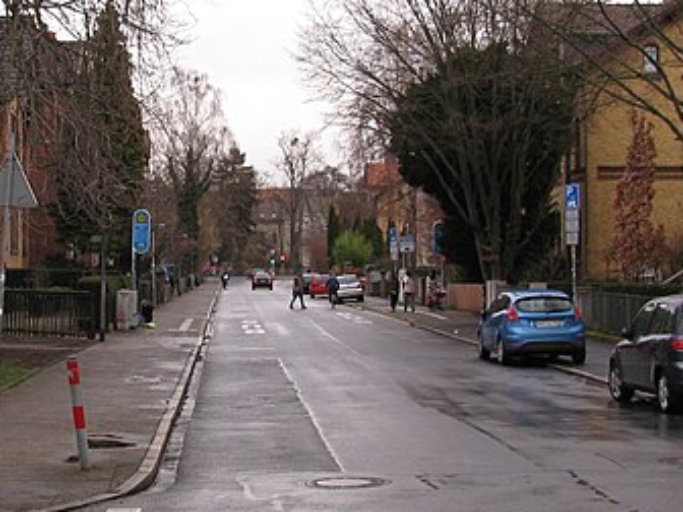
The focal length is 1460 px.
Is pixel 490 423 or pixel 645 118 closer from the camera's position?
pixel 490 423

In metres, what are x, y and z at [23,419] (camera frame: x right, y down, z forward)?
(-3.86, 2.00, 17.61)

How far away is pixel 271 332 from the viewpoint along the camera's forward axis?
45.4 meters

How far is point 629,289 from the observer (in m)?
39.7

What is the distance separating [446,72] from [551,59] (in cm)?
1009

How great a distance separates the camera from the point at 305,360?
3153cm

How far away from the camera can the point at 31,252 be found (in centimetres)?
6487

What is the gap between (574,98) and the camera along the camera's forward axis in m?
45.9

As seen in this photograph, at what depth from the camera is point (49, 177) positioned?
2576cm

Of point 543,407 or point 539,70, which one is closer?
point 543,407

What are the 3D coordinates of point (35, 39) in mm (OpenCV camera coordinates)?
(-4929, -3500, 23219)

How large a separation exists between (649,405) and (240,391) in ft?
21.3

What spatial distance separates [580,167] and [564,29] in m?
26.2

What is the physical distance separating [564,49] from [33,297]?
54.1 ft

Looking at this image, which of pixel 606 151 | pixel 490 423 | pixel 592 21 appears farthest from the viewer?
pixel 606 151

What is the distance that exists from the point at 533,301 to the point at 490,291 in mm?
19892

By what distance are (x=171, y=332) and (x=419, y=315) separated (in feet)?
61.8

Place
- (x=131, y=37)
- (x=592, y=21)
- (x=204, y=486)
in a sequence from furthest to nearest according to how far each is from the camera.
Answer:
1. (x=592, y=21)
2. (x=131, y=37)
3. (x=204, y=486)

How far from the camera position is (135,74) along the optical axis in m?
23.3

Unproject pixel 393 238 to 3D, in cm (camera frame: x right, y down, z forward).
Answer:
(263, -91, 7647)

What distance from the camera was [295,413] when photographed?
19894 millimetres

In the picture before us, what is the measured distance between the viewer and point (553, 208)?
53677 mm

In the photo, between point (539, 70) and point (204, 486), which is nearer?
point (204, 486)
